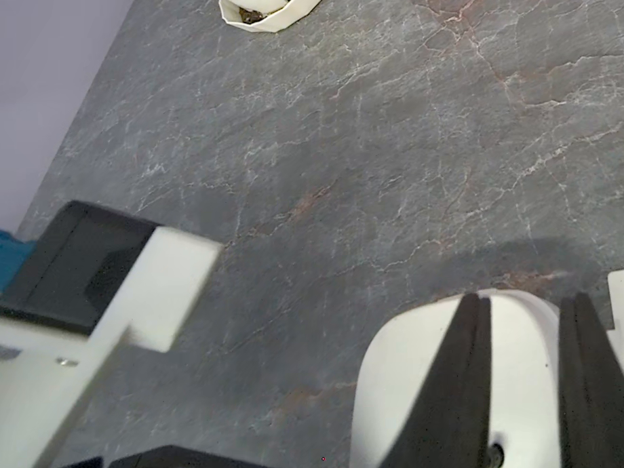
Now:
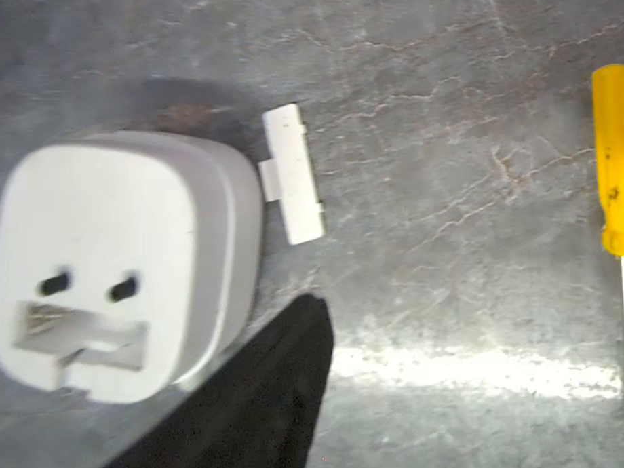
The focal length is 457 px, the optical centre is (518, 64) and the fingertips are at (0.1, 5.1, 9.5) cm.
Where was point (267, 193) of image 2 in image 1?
[621, 367]
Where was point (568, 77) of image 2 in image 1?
out of view
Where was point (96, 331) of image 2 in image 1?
out of view
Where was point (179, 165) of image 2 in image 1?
[531, 310]
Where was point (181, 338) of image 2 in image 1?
out of view
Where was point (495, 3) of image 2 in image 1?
out of view
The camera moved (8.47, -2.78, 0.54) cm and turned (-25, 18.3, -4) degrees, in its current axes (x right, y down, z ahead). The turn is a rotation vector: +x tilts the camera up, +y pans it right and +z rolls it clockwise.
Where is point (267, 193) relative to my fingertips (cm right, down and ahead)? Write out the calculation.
In image 1: (621, 367)
Lens distortion: small
Corrected for the turn = (621, 367) rotated by (25, -18.3, 4) degrees = (455, 130)
Shift in x = 455 - 267 = 188 px
Pixels from centre = 455 - 518 = -63 px
Depth = (focal length × move right - pixels from centre × move ahead) / shift = (457 × 8.47 - (-63) × 0.54) / 188 = (3870.79 - (-34.02)) / 188 = 3904.81 / 188 = 20.8 cm
Right of the camera ≈ -11.5 cm
Down from the camera ≈ 5.5 cm
Offset = (right, down, depth) - fingertips = (-11.5, 5.5, 20.8) - (0.1, 5.1, 9.5) = (-11.6, 0.4, 11.3) cm
Between the fingers? no
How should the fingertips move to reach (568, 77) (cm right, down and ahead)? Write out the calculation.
In image 1: out of view, so can't triangulate
Depth ≈ 19.7 cm
Right of the camera = (x - centre x) × depth / focal length = (568 - 518) × 19.7 / 457 = 2.2 cm
Down from the camera = (y - centre y) × depth / focal length = (77 - 64) × 19.7 / 457 = 0.6 cm
Offset = (right, down, depth) - fingertips = (2.2, 0.6, 19.7) - (0.1, 5.1, 9.5) = (2.1, -4.5, 10.2) cm
Between the fingers? no
